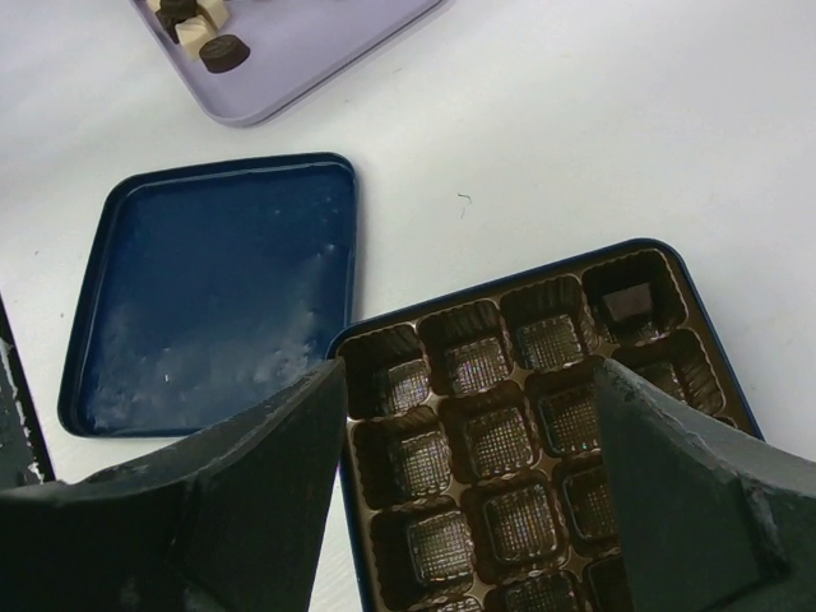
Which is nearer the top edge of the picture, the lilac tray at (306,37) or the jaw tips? The lilac tray at (306,37)
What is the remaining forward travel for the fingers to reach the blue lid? 5.8 inches
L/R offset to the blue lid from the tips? 6.5 inches to the left
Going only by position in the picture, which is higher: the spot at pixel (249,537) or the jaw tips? The jaw tips
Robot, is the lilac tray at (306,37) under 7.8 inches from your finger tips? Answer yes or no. No
